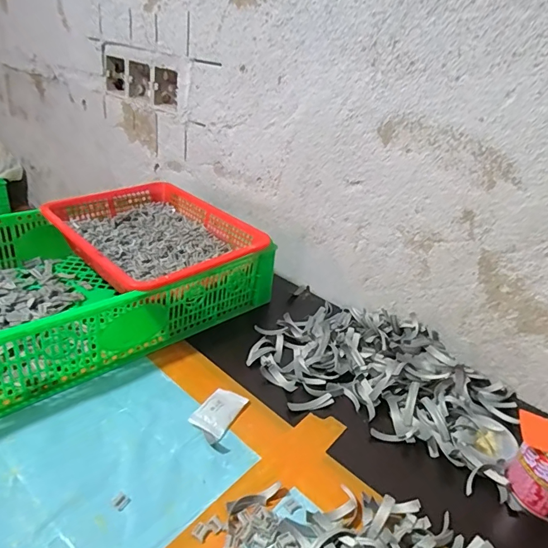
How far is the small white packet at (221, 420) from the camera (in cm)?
47.9
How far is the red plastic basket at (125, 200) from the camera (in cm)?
66.2
